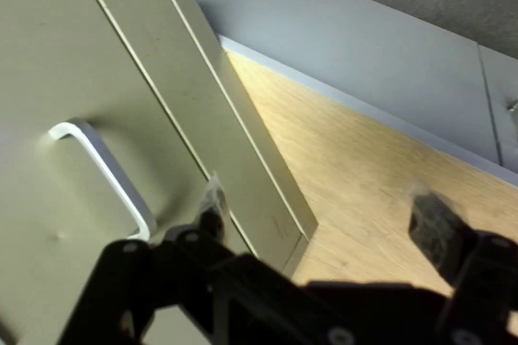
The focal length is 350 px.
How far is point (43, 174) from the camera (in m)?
0.222
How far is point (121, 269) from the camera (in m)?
0.098
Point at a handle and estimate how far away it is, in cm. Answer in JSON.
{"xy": [111, 175], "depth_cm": 22.5}
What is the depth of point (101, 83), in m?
0.267
